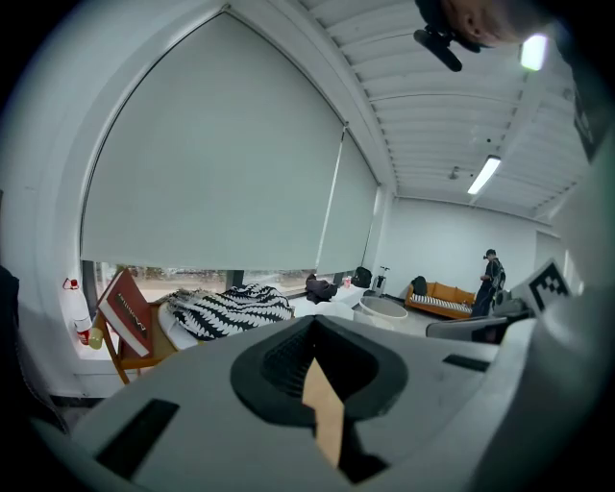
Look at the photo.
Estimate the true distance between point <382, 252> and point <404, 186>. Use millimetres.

1820 millimetres.

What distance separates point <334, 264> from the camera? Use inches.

74.9 inches.

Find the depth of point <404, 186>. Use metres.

3.223 metres.

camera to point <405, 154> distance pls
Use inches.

81.6 inches.

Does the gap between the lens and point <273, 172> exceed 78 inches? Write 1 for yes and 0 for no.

0

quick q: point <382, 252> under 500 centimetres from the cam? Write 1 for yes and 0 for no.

1

